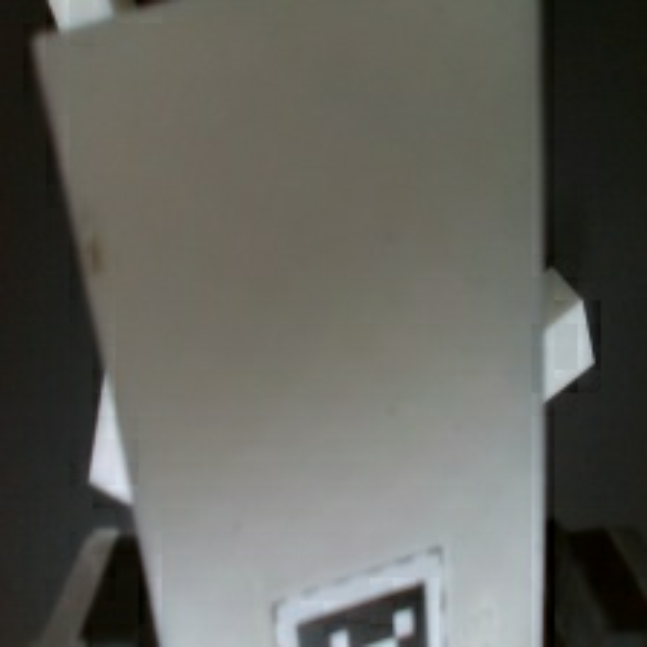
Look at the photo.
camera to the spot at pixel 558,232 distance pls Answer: Maybe 0.235 metres.
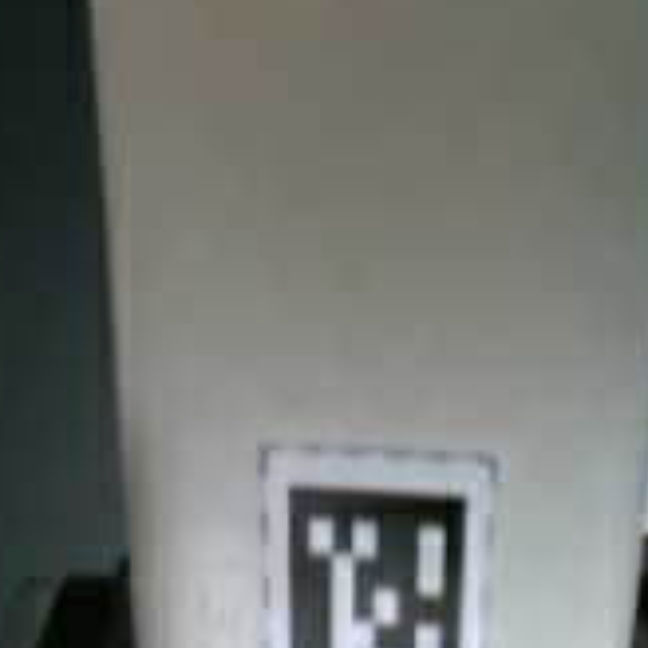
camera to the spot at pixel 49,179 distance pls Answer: Maybe 0.239 metres.
